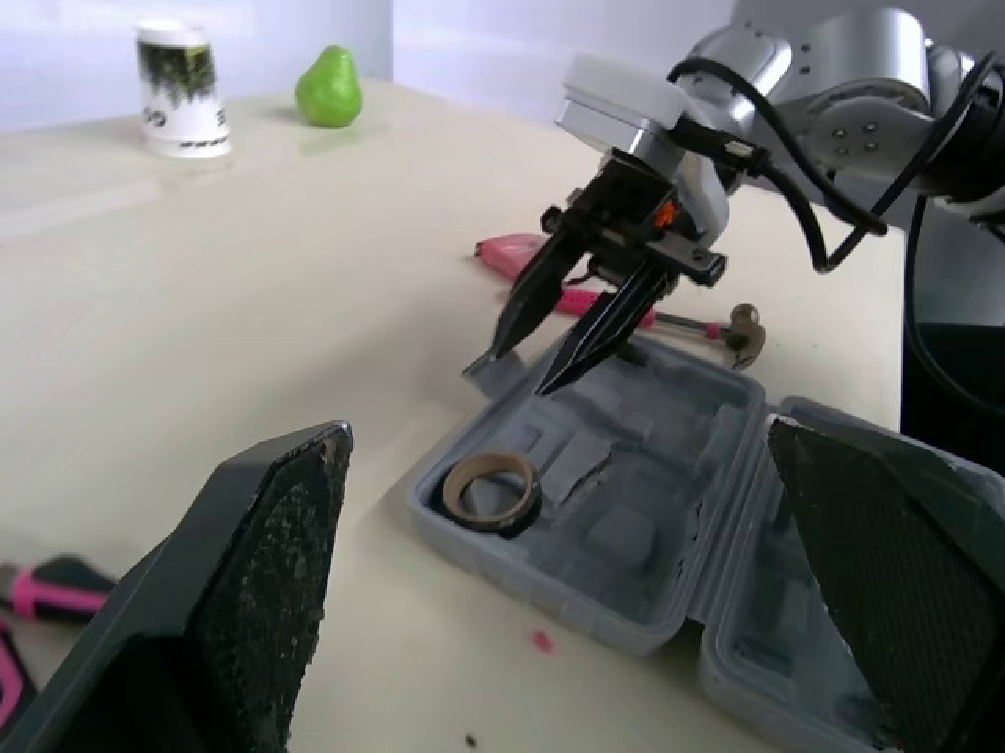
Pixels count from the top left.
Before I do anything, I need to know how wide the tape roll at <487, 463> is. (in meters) approx. 0.040 meters
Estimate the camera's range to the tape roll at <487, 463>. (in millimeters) approx. 272 millimeters
